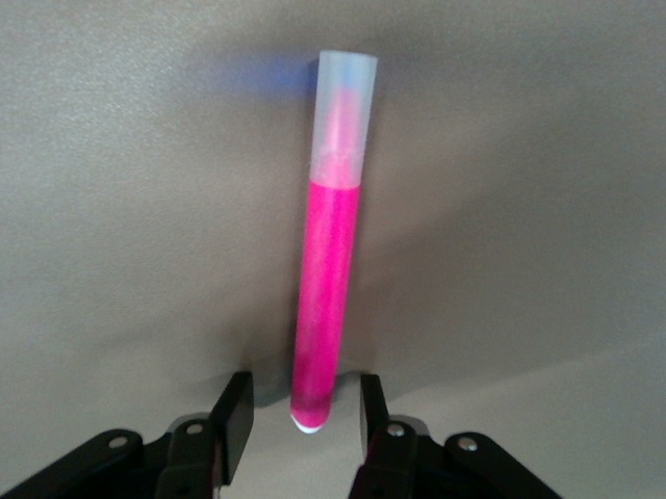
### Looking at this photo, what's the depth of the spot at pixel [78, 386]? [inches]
6.0 inches

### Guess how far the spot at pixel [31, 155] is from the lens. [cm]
11.8 centimeters

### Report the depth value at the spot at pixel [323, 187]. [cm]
11.7 centimeters

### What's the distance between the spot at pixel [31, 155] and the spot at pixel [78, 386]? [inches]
3.4 inches

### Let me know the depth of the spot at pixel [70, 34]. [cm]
10.7 centimeters

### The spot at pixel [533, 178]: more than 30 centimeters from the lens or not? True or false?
False

